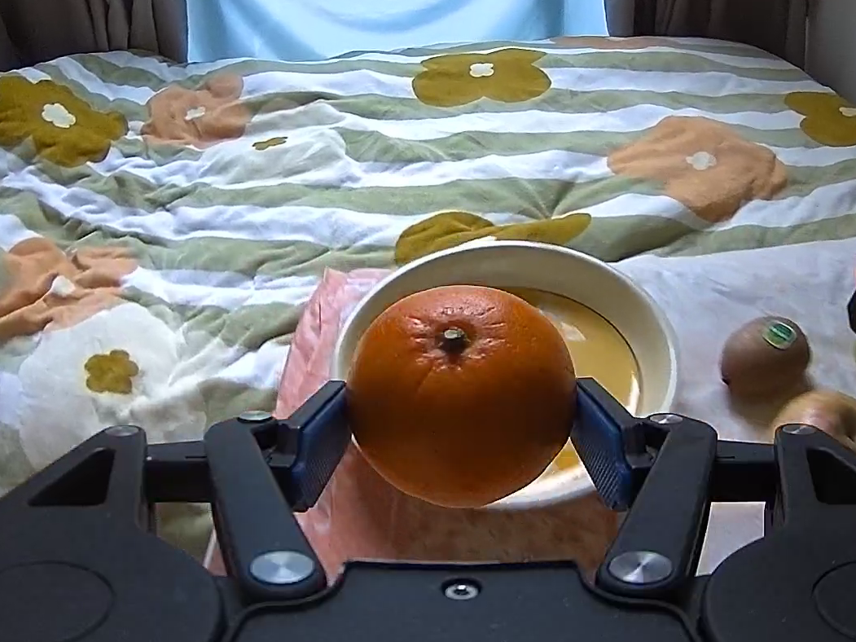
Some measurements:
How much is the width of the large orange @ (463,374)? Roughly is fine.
The large orange @ (463,374): about 5 cm.

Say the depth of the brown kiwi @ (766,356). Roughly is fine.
Somewhere near 32 cm.

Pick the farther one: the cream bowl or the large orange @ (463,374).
That would be the cream bowl.

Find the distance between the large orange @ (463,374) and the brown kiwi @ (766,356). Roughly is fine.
My estimate is 27 cm.

